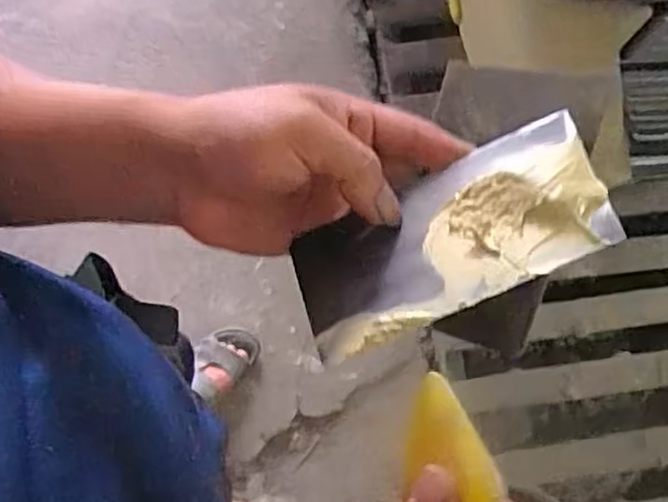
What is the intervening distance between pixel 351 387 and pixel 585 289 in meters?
0.56

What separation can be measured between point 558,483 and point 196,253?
2.764ft

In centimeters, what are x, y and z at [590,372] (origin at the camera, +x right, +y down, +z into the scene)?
(50.5, 23.8, 134.3)

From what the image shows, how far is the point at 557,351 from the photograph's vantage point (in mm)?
1475

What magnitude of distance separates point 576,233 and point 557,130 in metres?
0.06

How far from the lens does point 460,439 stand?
0.24 m

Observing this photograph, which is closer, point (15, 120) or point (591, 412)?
point (15, 120)

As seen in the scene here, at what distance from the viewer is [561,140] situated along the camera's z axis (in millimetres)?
297

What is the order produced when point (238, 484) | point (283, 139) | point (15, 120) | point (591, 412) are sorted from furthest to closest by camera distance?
point (591, 412) → point (238, 484) → point (15, 120) → point (283, 139)

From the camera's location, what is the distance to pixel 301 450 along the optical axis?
4.442 feet

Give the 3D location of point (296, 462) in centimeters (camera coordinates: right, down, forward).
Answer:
(-7.5, 41.6, 134.7)

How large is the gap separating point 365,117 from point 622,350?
4.280 ft

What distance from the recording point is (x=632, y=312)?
4.793 ft

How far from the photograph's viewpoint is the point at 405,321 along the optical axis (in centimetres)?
27.3

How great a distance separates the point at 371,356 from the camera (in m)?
1.35

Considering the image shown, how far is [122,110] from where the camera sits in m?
0.31

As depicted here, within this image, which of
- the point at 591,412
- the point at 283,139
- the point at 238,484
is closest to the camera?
the point at 283,139

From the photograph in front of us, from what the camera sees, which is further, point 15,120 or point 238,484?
point 238,484

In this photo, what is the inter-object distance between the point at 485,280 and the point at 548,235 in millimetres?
32

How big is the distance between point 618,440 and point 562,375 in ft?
0.63

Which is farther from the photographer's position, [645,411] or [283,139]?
[645,411]

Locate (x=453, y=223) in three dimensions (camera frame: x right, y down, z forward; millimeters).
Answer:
(52, -12, 295)

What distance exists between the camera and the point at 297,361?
1.37m
